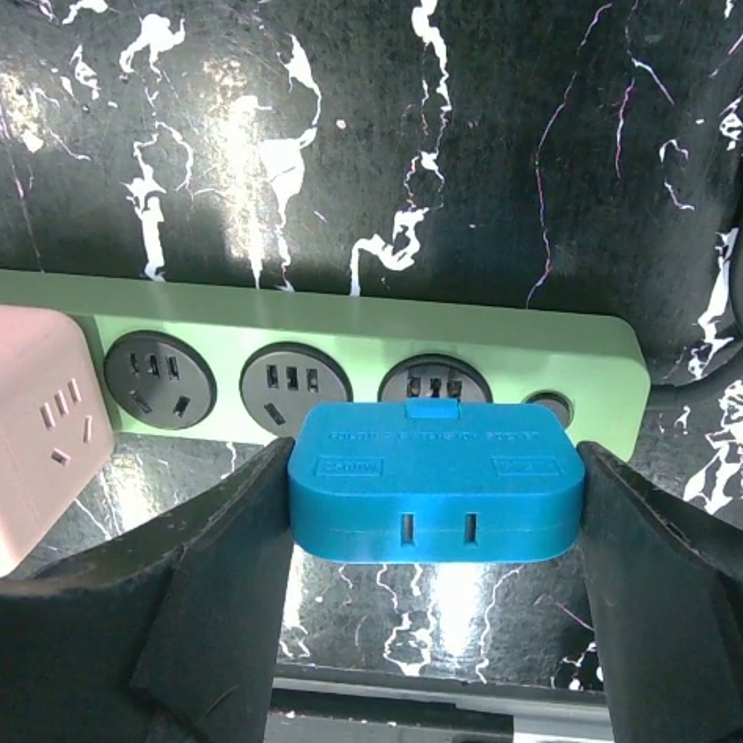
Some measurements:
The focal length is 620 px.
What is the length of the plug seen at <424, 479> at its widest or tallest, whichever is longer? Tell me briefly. Probably 60 millimetres.
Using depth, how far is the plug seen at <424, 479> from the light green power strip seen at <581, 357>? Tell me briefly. About 81 millimetres apart.
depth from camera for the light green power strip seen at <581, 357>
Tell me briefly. 185 millimetres, roughly.
